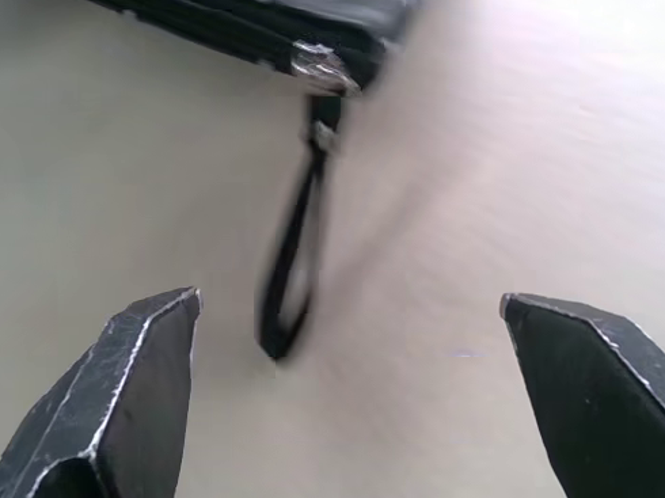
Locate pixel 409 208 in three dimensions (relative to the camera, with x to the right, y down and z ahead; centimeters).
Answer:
(2.2, -1.2, 15.7)

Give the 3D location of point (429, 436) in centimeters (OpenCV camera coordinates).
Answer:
(2.4, 4.6, 13.1)

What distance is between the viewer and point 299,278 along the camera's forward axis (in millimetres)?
149

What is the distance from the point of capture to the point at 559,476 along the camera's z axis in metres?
0.08

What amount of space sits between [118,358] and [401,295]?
9.3 centimetres

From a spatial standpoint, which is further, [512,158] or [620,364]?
[512,158]

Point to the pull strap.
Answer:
(295, 250)

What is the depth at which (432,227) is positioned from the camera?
0.15 metres

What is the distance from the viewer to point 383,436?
133 mm

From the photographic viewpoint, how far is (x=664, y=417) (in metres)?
0.06

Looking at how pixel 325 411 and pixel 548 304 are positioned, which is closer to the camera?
pixel 548 304

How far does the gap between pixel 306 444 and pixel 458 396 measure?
1.56 inches

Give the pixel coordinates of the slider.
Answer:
(322, 65)

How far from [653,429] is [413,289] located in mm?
87

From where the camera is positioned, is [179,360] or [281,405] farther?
[281,405]

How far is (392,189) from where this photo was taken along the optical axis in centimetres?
15.9

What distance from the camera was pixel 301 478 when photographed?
12.9cm

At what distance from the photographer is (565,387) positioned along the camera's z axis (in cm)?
8.0

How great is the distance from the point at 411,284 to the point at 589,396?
77mm
